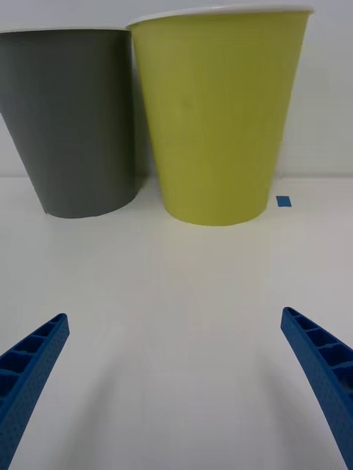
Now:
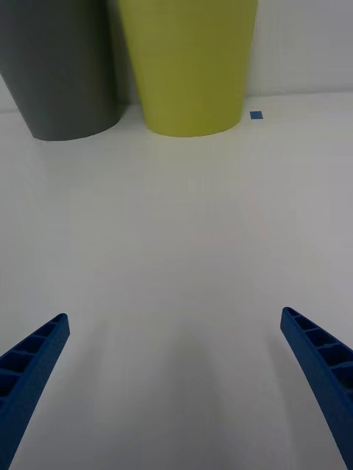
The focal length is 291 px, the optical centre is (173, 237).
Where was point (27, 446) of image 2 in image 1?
out of view
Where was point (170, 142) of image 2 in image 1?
[188, 230]
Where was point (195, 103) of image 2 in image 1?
[219, 194]
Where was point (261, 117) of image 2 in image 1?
[289, 204]
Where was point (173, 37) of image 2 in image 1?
[198, 130]
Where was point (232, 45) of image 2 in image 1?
[262, 139]
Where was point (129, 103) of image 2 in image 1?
[149, 175]
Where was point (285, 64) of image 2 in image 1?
[314, 148]
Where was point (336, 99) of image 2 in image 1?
out of view
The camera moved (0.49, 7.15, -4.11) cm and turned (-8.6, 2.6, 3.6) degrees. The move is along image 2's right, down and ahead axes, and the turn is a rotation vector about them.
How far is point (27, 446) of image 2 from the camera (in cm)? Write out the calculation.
Same point in image 1: out of view, so can't triangulate
Depth ≈ 14.4 cm
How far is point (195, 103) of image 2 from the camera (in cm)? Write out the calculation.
Same point in image 1: (219, 194)
Lens distortion: small
Corrected for the turn = (219, 194) rotated by (8.6, -2.6, -3.6) degrees = (203, 146)
Disparity in y = 146 - 103 = 43 px
Pixels from centre = 146 - 237 = -91 px
Depth = (focal length · move down - pixels from centre · move ahead) / disparity = (291 · 7.15 - (-91) · (-4.11)) / 43 = (2080.65 - 374.01) / 43 = 1706.64 / 43 = 39.7 cm
